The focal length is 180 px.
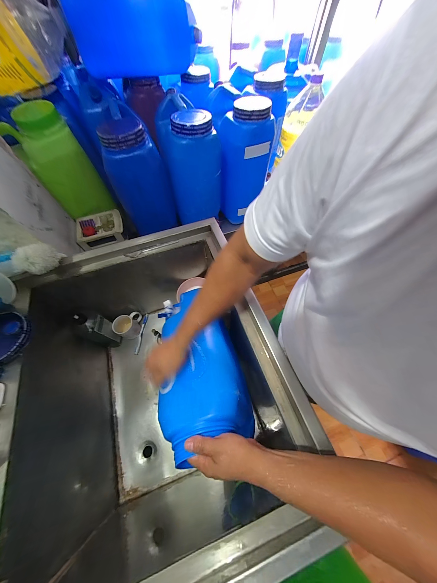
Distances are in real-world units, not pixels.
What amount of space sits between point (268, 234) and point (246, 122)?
1.765 ft

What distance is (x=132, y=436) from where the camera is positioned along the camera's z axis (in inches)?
25.75

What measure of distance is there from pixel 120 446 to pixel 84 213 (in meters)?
0.86

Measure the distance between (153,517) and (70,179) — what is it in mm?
1118

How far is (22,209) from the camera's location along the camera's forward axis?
0.46 m

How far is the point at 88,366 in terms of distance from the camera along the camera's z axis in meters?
0.74

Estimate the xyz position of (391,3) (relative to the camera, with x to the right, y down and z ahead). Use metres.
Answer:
(0.838, -1.392, 0.892)

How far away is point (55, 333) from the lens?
1.966 ft

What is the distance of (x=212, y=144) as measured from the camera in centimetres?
56.8

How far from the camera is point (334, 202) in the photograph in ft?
0.56

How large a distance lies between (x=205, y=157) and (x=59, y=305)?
2.151 feet

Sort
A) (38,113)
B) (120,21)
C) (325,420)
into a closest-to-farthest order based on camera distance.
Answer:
(325,420)
(120,21)
(38,113)

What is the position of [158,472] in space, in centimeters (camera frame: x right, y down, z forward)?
(-19.8, 59.4, 60.3)

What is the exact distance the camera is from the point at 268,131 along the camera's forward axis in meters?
0.60

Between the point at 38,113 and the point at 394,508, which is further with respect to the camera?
the point at 38,113

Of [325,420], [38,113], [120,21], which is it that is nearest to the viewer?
[325,420]

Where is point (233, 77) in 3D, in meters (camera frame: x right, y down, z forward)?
(0.058, -0.819, 0.705)

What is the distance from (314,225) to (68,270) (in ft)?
2.08

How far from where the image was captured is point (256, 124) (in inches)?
22.27

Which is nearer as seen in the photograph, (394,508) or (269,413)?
(394,508)

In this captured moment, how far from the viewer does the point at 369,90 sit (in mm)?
130

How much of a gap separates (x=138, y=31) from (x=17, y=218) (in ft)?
1.99
